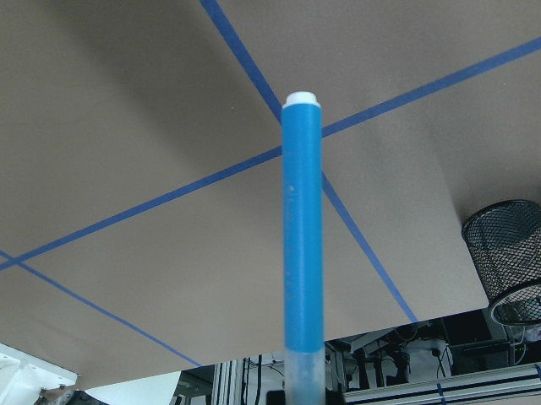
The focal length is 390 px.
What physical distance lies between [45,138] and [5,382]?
61.1cm

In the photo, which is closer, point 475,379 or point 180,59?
point 180,59

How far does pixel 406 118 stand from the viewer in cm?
32.9

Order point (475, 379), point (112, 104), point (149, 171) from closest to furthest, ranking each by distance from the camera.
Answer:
point (112, 104)
point (149, 171)
point (475, 379)

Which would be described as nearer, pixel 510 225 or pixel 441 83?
pixel 441 83

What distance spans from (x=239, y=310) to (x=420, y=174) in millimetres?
342

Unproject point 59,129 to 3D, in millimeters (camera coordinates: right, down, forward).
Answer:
(-186, -63, 344)

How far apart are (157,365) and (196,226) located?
45.9 cm

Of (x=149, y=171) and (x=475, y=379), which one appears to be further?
(x=475, y=379)

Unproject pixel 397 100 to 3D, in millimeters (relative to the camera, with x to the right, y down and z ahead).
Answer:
(103, -82, 317)

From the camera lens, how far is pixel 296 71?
29.9 centimetres

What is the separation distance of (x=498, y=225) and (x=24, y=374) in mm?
878

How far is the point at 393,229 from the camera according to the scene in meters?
0.436

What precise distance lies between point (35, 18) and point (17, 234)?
284 millimetres

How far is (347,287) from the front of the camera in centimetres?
53.0

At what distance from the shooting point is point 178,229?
44.3 cm

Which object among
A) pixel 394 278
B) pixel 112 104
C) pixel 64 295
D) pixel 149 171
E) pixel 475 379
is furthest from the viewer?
pixel 475 379

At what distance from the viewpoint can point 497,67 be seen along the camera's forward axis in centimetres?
29.3

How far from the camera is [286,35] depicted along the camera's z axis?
279 millimetres

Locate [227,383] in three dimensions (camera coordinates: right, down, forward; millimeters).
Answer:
(-155, 660, 1408)

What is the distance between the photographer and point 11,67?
0.301 m

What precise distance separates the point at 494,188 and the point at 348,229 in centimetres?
15.1

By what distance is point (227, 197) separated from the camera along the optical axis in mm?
404
